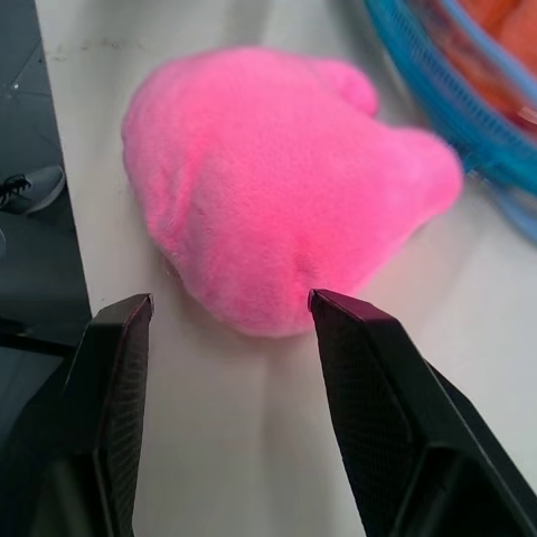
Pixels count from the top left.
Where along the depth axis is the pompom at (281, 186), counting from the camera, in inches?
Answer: 4.4
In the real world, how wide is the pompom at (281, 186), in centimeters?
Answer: 7.9
